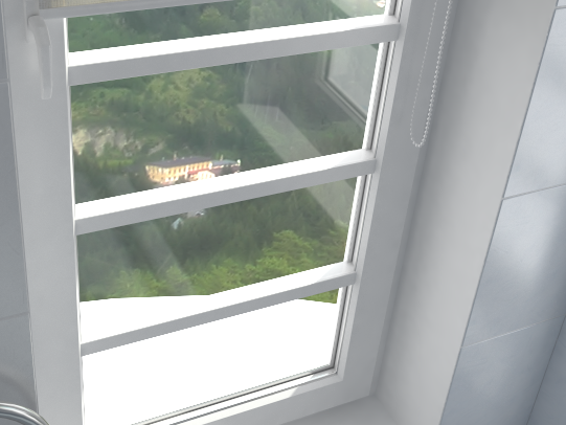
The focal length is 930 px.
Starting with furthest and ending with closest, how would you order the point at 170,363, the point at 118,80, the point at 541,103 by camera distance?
the point at 170,363 > the point at 541,103 > the point at 118,80

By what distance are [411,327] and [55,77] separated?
3.00ft

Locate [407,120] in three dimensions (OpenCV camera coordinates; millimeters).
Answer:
(212, -155, 1569)

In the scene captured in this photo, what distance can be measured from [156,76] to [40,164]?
203 millimetres

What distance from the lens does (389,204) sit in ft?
5.48

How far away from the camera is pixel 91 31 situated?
4.04 ft

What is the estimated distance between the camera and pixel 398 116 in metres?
1.55

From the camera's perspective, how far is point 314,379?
190cm

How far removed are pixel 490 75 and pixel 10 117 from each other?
0.77m

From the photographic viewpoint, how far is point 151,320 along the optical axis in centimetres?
159

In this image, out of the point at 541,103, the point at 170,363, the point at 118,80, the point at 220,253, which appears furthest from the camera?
the point at 170,363

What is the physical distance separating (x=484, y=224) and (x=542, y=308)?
0.29 metres

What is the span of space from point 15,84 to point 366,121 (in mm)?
595

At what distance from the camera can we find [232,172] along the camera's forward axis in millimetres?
1480

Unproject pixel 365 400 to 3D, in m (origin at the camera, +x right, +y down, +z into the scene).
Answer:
(0.18, 0.41, 2.02)

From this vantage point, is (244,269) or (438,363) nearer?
(244,269)

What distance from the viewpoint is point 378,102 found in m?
1.54

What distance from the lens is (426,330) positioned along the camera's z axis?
1.79 metres

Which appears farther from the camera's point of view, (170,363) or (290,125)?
(170,363)

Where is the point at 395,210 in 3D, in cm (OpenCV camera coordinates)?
(21, 0, 169)

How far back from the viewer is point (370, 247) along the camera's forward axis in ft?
5.62

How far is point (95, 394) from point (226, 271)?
0.31 metres
